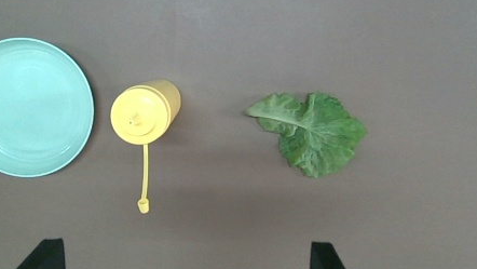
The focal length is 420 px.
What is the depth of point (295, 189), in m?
0.62
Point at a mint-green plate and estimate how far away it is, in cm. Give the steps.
Position in the image: (24, 106)
Opposite edges: (23, 38), (23, 176)
Apparent size = 176 − 38 = 138 px
Actual size ≈ 19.8 cm
Distance = focal length × actual size / apparent size = 420 × 19.8 / 138 = 60.3 cm
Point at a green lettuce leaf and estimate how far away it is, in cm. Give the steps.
Position in the image: (316, 130)
Opposite edges: (276, 94), (345, 164)
Apparent size = √((345 − 276)² + (164 − 94)²) = 98 px
Actual size ≈ 14.5 cm
Distance = focal length × actual size / apparent size = 420 × 14.5 / 98 = 62.1 cm
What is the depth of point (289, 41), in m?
0.60
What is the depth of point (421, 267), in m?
0.63
